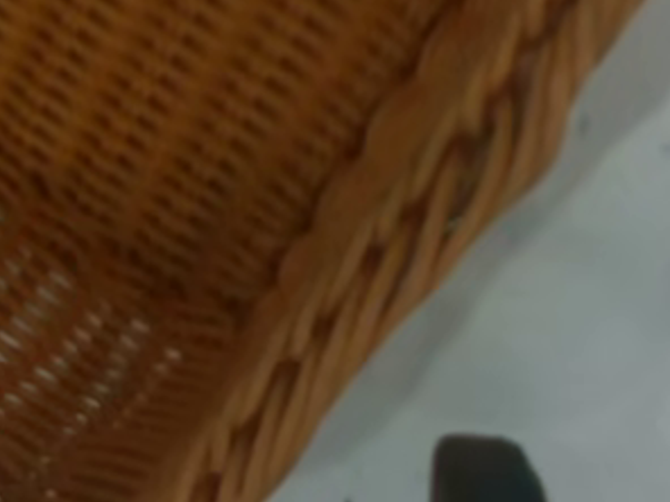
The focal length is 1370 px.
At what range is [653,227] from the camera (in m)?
0.286

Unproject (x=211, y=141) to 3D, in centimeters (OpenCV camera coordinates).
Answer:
(-2.8, -2.5, 30.9)

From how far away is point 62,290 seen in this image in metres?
0.314

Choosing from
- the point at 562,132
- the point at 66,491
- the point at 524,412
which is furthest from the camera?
the point at 524,412

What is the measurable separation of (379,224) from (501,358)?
9.8cm

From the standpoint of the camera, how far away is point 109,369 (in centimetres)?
30.4

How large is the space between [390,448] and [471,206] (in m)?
0.119

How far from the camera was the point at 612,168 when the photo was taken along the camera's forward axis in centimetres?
28.8

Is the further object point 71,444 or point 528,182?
point 71,444

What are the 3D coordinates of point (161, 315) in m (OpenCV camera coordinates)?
(-0.040, 0.015, 0.318)

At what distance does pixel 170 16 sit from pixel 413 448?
111 millimetres

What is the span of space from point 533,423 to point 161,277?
9.0 cm

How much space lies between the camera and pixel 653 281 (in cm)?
28.8

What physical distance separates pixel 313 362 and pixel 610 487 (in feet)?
0.344

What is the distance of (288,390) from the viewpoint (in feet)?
0.720

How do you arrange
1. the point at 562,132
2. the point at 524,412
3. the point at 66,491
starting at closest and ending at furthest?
the point at 562,132
the point at 66,491
the point at 524,412

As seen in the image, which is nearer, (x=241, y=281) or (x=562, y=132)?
(x=562, y=132)

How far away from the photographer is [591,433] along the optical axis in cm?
29.6

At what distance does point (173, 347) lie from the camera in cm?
31.0

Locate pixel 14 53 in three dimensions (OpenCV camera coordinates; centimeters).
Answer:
(-7.6, -4.7, 31.9)

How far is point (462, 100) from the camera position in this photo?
20.3 centimetres

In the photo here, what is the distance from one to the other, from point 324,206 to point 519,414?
61 mm

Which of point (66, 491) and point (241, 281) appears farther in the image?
point (241, 281)
